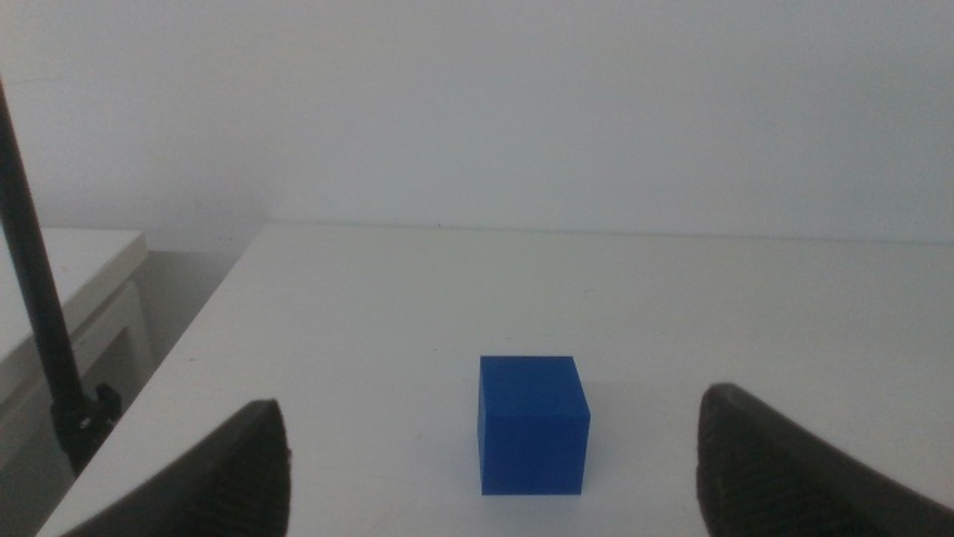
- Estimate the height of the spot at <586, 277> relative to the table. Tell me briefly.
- The spot at <586, 277> is 0 cm above the table.
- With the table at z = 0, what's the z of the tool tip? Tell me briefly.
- The tool tip's height over the table is 18 cm.
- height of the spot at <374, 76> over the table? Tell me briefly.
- The spot at <374, 76> is 15 cm above the table.
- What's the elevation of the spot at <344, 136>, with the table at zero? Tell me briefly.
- Relative to the table, the height of the spot at <344, 136> is 9 cm.
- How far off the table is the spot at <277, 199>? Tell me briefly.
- Relative to the table, the height of the spot at <277, 199> is 3 cm.
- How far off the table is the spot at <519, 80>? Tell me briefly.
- Measured up from the table, the spot at <519, 80> is at 14 cm.
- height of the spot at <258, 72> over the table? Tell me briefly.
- Relative to the table, the height of the spot at <258, 72> is 15 cm.
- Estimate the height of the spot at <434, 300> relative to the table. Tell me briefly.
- The spot at <434, 300> is 0 cm above the table.
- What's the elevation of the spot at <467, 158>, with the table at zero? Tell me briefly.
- Measured up from the table, the spot at <467, 158> is at 7 cm.
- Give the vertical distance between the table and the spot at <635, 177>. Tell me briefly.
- Relative to the table, the height of the spot at <635, 177> is 6 cm.
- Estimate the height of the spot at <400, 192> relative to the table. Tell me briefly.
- The spot at <400, 192> is 4 cm above the table.
